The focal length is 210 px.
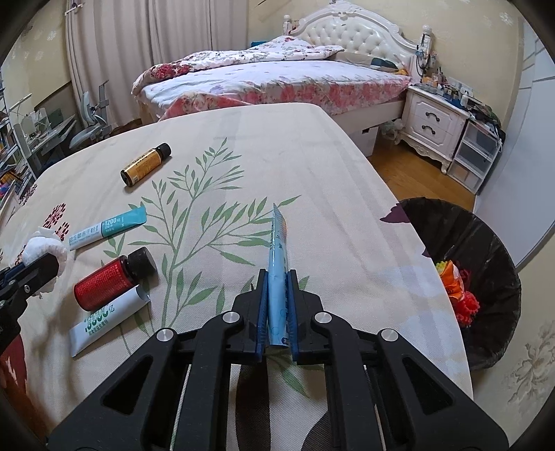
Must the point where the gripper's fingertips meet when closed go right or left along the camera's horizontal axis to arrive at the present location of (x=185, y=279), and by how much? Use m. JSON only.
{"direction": "left", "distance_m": 0.064}

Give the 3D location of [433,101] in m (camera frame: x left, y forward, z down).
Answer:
(-1.158, 1.086, -0.913)

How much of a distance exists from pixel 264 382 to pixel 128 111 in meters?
3.057

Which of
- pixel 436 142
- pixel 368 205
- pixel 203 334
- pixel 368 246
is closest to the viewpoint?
pixel 203 334

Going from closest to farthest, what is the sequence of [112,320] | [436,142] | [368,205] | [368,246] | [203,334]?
1. [203,334]
2. [112,320]
3. [368,246]
4. [368,205]
5. [436,142]

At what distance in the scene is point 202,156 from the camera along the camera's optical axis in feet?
0.785

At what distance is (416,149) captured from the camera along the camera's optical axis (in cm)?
143.3

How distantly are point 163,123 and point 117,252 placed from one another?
11.94 inches

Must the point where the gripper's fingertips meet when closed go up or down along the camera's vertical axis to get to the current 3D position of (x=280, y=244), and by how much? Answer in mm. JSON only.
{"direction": "up", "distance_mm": 24}

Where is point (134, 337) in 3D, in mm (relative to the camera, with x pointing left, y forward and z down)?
(95, 102, 74)

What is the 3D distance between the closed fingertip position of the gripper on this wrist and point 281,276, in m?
0.020

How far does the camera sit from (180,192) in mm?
197

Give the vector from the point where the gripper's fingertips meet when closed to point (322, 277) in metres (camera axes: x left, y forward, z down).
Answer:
(-0.027, 0.005, -0.002)

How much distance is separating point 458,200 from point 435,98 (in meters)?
0.781

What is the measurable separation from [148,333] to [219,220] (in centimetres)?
10.3

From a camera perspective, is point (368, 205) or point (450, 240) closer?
point (368, 205)

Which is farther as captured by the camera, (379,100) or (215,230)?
(379,100)

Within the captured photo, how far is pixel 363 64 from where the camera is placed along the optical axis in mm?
1320

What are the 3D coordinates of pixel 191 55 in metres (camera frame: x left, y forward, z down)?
(0.813, 1.407, -1.572)

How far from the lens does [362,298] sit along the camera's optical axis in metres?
0.122

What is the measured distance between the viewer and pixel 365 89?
937mm

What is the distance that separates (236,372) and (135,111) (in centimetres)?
304.9

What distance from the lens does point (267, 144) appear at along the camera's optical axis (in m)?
0.252

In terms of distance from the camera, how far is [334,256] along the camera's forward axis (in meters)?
0.144

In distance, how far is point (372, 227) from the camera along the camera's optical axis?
15.9 centimetres

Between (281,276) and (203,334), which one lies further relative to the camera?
(281,276)

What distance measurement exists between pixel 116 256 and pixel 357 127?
4.255 feet
